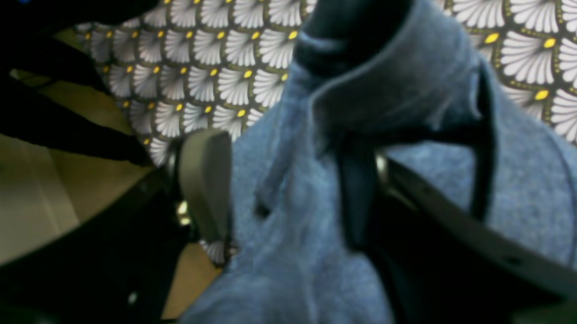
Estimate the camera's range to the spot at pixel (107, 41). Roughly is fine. ~22 centimetres
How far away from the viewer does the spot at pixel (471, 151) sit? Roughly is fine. ~11 centimetres
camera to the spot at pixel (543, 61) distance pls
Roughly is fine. ~14 centimetres
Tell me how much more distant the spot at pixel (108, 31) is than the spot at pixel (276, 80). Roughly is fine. ~4 centimetres
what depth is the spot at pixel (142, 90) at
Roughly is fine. ~21 centimetres
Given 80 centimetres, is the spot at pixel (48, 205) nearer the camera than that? No
